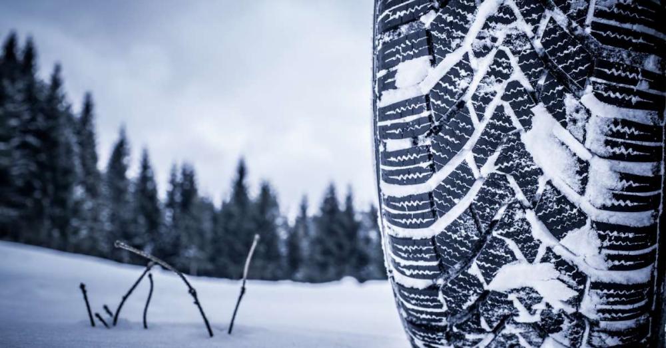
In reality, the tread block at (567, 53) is 0.8 in wide.
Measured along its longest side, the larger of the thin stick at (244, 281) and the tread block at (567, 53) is the thin stick.
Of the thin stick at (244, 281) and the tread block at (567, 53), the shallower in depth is the tread block.
